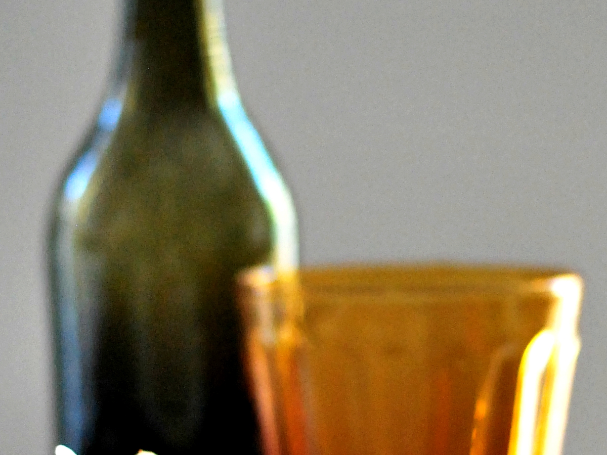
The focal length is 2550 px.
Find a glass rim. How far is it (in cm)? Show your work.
Location: (418, 278)
Edge pixels: (237, 278), (582, 282)
Size in pixels = sqrt((582 - 237)^2 + (282 - 278)^2) = 345 px
Physical size: about 10.0 cm
Distance from the camera = focal length * physical size / size in pixels = 2550 * 10.0 / 345 = 73.9 cm
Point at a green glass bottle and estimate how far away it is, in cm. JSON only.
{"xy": [168, 197], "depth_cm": 77.6}
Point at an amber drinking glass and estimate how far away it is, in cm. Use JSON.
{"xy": [421, 417], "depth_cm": 70.2}
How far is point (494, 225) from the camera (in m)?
0.96
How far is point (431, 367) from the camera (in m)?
0.70
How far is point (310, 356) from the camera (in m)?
0.71
